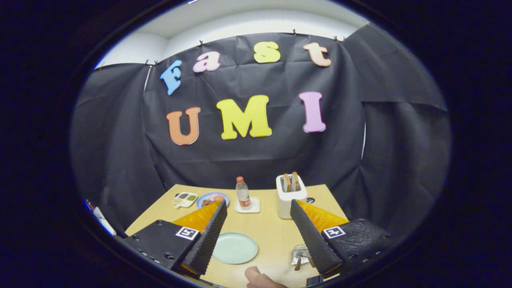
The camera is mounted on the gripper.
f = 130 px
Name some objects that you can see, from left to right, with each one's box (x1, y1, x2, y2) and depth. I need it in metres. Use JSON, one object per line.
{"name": "orange letter U", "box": [166, 107, 200, 145], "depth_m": 0.849}
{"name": "yellow letter M", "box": [216, 95, 272, 140], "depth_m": 0.824}
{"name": "plastic bottle", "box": [236, 176, 252, 210], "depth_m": 0.573}
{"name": "white toaster", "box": [276, 175, 307, 219], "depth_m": 0.472}
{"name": "bread slice", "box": [292, 172, 300, 191], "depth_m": 0.527}
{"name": "pink letter I", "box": [299, 92, 326, 133], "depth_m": 0.791}

